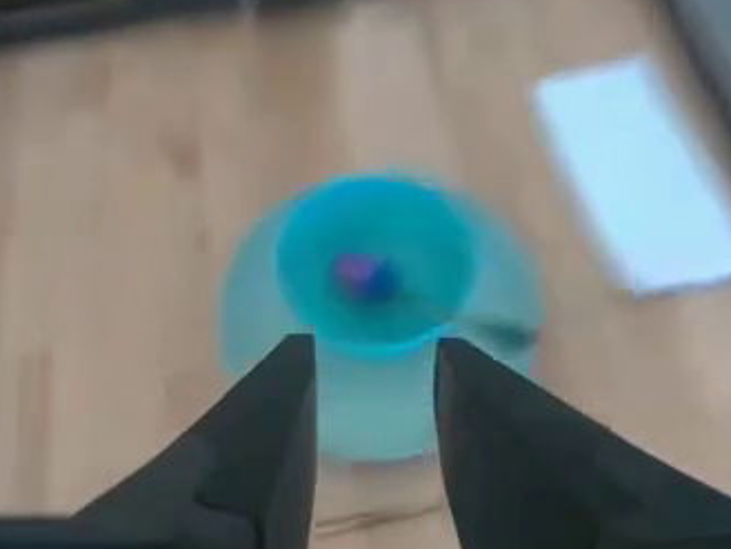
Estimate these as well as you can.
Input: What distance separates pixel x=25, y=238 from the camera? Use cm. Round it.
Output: 66 cm
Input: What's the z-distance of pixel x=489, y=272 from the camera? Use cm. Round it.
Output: 60 cm
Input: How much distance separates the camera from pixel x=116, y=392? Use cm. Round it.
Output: 58 cm
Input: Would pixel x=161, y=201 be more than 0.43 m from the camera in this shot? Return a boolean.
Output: True
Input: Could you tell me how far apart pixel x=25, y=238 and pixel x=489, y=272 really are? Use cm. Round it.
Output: 43 cm
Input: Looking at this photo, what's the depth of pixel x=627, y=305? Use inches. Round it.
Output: 24 in
